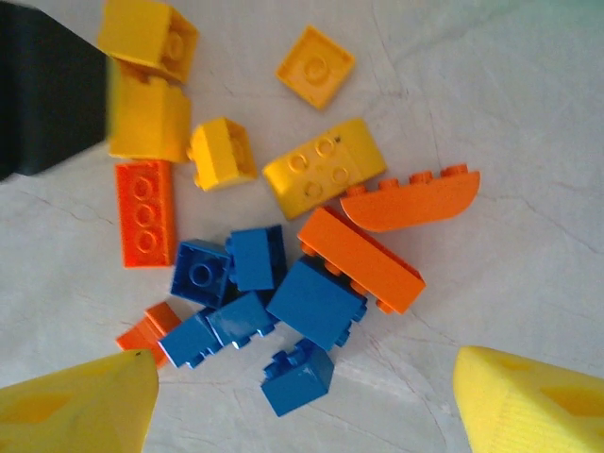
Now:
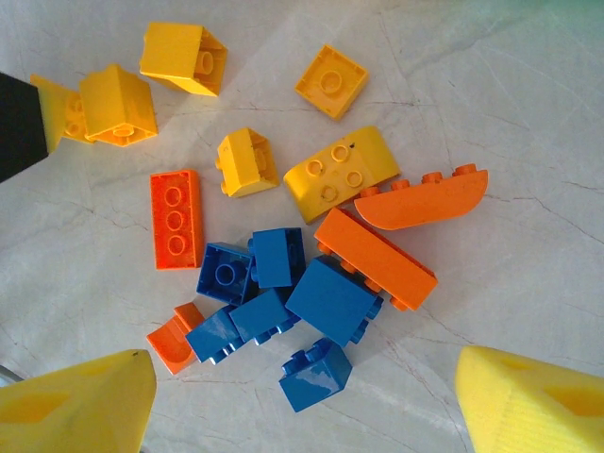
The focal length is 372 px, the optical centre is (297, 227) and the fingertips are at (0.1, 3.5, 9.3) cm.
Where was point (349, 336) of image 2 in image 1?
[334, 339]
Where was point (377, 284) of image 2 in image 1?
[363, 287]
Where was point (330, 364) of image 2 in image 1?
[314, 368]
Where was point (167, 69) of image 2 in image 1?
[131, 51]
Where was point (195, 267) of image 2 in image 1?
[168, 265]
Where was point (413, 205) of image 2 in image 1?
[402, 206]
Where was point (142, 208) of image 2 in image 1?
[106, 200]
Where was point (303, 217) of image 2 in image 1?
[284, 214]
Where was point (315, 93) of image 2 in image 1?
[297, 80]
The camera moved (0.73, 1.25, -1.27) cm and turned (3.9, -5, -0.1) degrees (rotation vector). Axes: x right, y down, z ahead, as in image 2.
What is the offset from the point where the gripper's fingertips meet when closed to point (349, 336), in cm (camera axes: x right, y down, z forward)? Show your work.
Same point in image 1: (334, 339)
Lens distortion: small
With the camera's turn undone = (334, 339) rotated by (-3.9, 5, 0.1) degrees = (368, 369)
Shift in y = 369 - 336 = 33 px
Pixels from centre = 369 - 227 = 142 px
Depth = (focal length * move down - pixels from centre * move ahead) / shift = (372 * 1.25 - 142 * (-1.27)) / 33 = (465 - (-180.34)) / 33 = 645.34 / 33 = 19.6 cm
Right of the camera = (x - centre x) * depth / focal length = (349 - 297) * 19.6 / 372 = 2.7 cm
Down from the camera = (y - centre y) * depth / focal length = (336 - 227) * 19.6 / 372 = 5.7 cm
From the fingertips = (right, down, depth) - fingertips = (2.7, 5.7, 19.6) - (0.1, 3.5, 9.3) = (2.6, 2.2, 10.3) cm
Between the fingers? no
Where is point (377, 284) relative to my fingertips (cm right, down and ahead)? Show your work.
Same point in image 1: (363, 287)
Lens distortion: small
With the camera's turn undone = (363, 287) rotated by (-3.9, 5, 0.1) degrees = (398, 315)
Shift in y = 315 - 284 = 31 px
Pixels from centre = 315 - 227 = 88 px
Depth = (focal length * move down - pixels from centre * move ahead) / shift = (372 * 1.25 - 88 * (-1.27)) / 31 = (465 - (-111.76)) / 31 = 576.76 / 31 = 18.6 cm
Right of the camera = (x - centre x) * depth / focal length = (377 - 297) * 18.6 / 372 = 4.0 cm
Down from the camera = (y - centre y) * depth / focal length = (284 - 227) * 18.6 / 372 = 2.9 cm
From the fingertips = (right, down, depth) - fingertips = (4.0, 2.9, 18.6) - (0.1, 3.5, 9.3) = (3.9, -0.6, 9.3) cm
Between the fingers? no
